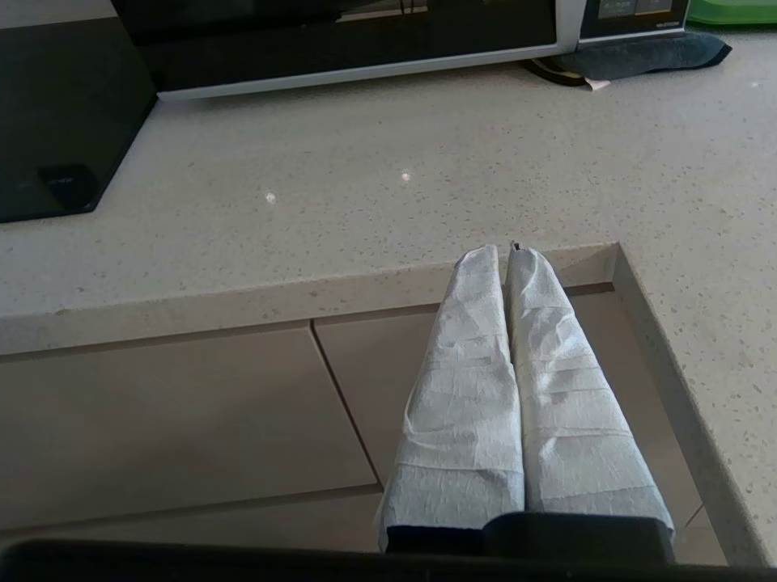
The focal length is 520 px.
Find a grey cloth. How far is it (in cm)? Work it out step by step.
Pixel: (621, 59)
Edges: (560, 67), (726, 44)
Size in the image = sqrt((726 - 560)^2 + (67 - 44)^2) = 168 px
True size ≈ 16.5 cm
Depth = focal length * true size / size in the image = 520 * 16.5 / 168 = 51.1 cm
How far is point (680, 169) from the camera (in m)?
0.395
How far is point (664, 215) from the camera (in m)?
0.362
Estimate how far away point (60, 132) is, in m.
0.491
